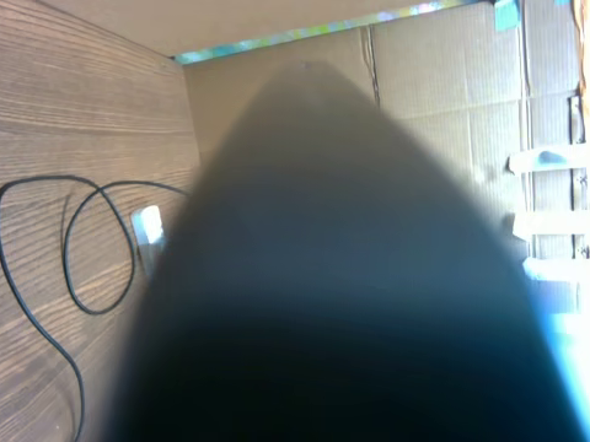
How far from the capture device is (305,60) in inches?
35.93

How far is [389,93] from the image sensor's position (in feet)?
2.929

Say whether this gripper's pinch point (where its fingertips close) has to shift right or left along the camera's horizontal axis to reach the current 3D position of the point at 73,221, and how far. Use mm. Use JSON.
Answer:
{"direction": "left", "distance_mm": 290}

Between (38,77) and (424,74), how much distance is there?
0.730 m

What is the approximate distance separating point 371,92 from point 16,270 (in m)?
0.754

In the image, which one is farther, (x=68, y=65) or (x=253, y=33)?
(x=253, y=33)

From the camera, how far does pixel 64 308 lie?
0.483 metres

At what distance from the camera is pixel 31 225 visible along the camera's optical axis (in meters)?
0.447

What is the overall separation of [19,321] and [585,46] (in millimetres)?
1078

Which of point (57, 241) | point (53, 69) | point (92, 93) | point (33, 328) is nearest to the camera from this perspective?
point (33, 328)

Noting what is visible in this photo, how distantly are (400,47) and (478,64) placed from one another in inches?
6.57

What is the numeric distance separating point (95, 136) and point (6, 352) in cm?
32.6

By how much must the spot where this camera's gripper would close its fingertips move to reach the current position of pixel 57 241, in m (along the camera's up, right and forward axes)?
(0.008, -0.292, 0.388)

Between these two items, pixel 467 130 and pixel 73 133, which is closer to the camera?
pixel 73 133

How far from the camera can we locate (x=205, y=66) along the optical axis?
3.115 ft

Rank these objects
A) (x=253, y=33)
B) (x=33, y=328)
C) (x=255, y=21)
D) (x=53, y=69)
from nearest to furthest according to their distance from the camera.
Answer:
(x=33, y=328) < (x=53, y=69) < (x=255, y=21) < (x=253, y=33)

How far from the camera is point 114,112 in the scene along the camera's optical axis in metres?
0.645

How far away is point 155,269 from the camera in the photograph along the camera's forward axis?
69.2 cm

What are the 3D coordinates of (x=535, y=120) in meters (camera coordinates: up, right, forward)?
(0.212, 0.507, 0.868)

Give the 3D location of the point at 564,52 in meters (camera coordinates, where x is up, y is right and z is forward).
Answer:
(0.343, 0.546, 0.835)

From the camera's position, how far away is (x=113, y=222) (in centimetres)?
60.6

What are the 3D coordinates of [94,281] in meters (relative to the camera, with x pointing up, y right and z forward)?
(-0.085, -0.282, 0.543)

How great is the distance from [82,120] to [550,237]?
960 mm

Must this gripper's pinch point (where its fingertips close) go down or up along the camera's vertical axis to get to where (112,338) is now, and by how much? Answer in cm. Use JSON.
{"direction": "down", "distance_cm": 13.8}

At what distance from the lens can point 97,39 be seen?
62.4 centimetres

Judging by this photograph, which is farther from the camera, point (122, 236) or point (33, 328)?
point (122, 236)

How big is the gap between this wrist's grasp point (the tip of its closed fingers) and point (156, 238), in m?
0.629
